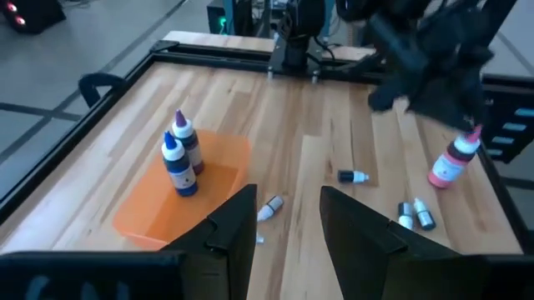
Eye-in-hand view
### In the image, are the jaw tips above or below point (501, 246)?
above

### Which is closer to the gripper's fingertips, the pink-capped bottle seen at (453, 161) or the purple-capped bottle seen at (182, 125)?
purple-capped bottle

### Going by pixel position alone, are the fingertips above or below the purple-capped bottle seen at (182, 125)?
below

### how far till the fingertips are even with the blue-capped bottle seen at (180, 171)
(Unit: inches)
10

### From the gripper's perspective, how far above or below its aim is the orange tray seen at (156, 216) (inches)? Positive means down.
7

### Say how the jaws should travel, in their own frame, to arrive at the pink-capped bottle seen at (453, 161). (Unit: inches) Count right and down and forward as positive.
(10, 4, 11)

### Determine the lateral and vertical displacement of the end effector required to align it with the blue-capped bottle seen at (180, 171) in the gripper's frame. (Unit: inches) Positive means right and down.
(-5, 4)

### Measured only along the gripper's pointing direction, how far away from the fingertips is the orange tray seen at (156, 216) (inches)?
10

